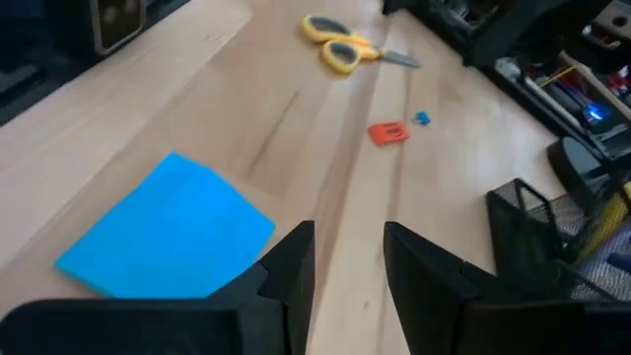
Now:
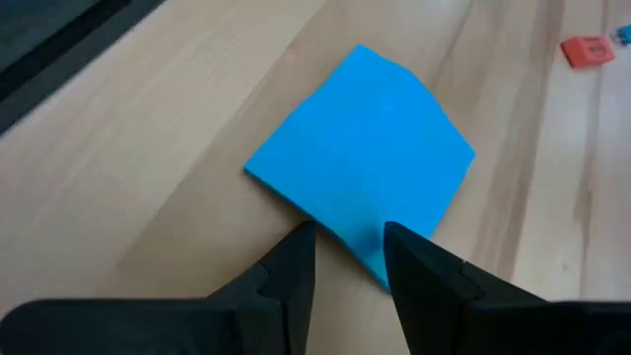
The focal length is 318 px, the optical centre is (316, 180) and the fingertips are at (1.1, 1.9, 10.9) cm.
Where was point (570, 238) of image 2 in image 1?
[372, 279]
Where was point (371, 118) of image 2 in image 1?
[179, 210]
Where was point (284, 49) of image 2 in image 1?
[106, 163]
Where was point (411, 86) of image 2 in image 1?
[215, 181]
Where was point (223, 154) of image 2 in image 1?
[33, 256]
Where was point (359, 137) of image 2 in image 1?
[167, 227]
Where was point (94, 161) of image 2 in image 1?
out of view
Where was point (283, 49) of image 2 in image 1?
[105, 163]
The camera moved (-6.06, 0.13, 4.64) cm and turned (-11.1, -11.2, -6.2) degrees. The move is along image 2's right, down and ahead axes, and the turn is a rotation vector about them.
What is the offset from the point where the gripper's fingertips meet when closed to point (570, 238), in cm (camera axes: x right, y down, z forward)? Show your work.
Match in image 1: (372, 279)
Lens distortion: small
Without the rotation = (372, 279) rotated by (11.1, 11.2, 6.2) degrees = (427, 227)
Shift in x = 427 - 570 = -143 px
Pixels from centre = 427 - 316 = 111 px
Depth = (focal length * move right - pixels from centre * move ahead) / shift = (318 * (-6.06) - 111 * 4.64) / (-143) = (-1927.08 - 515.04) / (-143) = -2442.12 / (-143) = 17.1 cm
Right of the camera: about 13.8 cm
Down from the camera: about 3.2 cm
Offset = (right, down, depth) - fingertips = (13.8, 3.2, 17.1) - (1.1, 1.9, 10.9) = (12.7, 1.3, 6.2) cm
Between the fingers? no
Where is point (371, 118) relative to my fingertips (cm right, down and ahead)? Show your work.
Match in image 1: (179, 210)
Lens distortion: small
Without the rotation = (179, 210) rotated by (11.1, 11.2, 6.2) degrees = (248, 137)
Shift in x = 248 - 371 = -123 px
Pixels from centre = 248 - 316 = -68 px
Depth = (focal length * move right - pixels from centre * move ahead) / shift = (318 * (-6.06) - (-68) * 4.64) / (-123) = (-1927.08 - (-315.52)) / (-123) = -1611.56 / (-123) = 13.1 cm
Right of the camera = (x - centre x) * depth / focal length = (371 - 316) * 13.1 / 318 = 2.3 cm
Down from the camera = (y - centre y) * depth / focal length = (118 - 180) * 13.1 / 318 = -2.6 cm
Offset = (right, down, depth) - fingertips = (2.3, -2.6, 13.1) - (1.1, 1.9, 10.9) = (1.2, -4.5, 2.2) cm
Between the fingers? no
